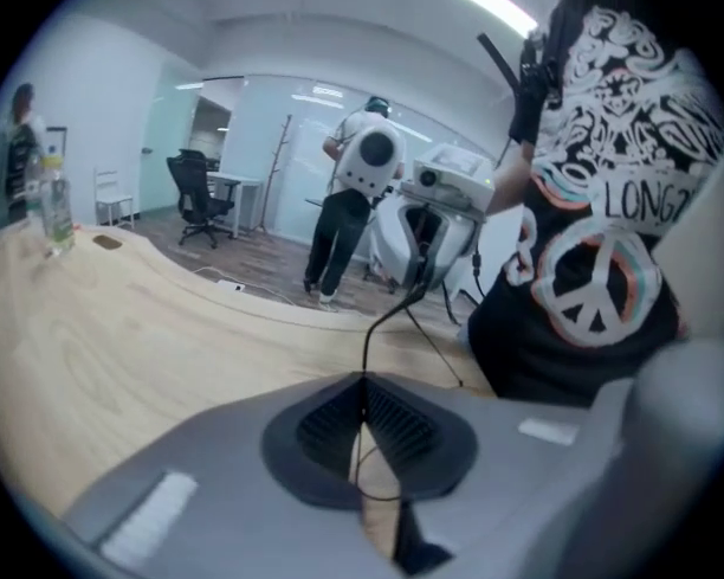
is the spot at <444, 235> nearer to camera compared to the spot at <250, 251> yep
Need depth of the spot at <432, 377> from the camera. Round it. 0.20 m
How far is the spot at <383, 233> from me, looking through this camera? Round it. 0.13 m
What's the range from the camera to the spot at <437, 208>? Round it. 0.16 m
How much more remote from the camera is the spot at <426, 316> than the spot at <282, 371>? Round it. 1.83 m
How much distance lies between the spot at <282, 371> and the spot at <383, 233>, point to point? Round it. 0.15 m
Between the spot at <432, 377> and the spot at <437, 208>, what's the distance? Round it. 0.19 m
